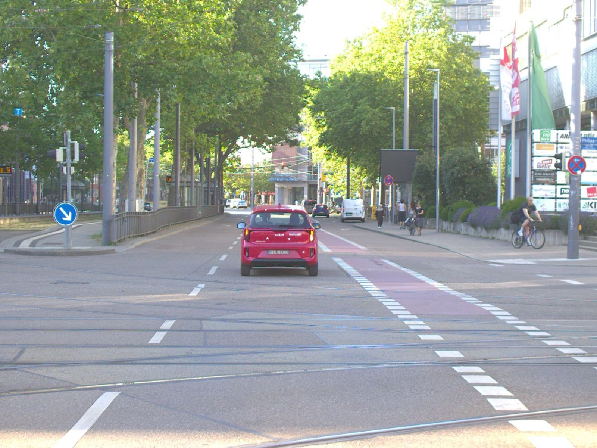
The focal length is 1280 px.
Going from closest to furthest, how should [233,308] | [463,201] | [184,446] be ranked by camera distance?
[184,446] < [233,308] < [463,201]

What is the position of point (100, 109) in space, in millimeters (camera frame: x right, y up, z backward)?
(-6379, 3662, -41141)

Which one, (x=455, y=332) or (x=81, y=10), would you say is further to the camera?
(x=81, y=10)

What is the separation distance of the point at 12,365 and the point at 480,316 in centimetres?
787

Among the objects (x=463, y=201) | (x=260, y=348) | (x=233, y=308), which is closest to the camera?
(x=260, y=348)

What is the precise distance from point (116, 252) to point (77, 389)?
24.9 m

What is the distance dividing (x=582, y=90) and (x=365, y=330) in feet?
196

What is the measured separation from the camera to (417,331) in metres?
15.8

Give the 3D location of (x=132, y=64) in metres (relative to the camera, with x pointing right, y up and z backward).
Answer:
(-5.75, 5.48, -44.16)

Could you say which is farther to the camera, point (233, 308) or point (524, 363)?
point (233, 308)

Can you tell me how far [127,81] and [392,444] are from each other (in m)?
36.8

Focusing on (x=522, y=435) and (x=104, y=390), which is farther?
(x=104, y=390)

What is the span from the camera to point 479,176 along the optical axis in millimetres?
66128

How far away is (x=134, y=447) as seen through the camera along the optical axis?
8.12 metres

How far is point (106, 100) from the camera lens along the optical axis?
1668 inches

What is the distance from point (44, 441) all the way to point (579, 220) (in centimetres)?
3908

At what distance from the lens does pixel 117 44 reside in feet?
133

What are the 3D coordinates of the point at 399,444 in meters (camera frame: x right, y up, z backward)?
(0.67, -1.46, -8.53)

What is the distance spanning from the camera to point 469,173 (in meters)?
65.6

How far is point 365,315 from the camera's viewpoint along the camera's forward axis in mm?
17829

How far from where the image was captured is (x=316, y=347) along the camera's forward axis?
13898 mm

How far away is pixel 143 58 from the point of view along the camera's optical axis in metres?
46.7

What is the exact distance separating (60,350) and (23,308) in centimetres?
492
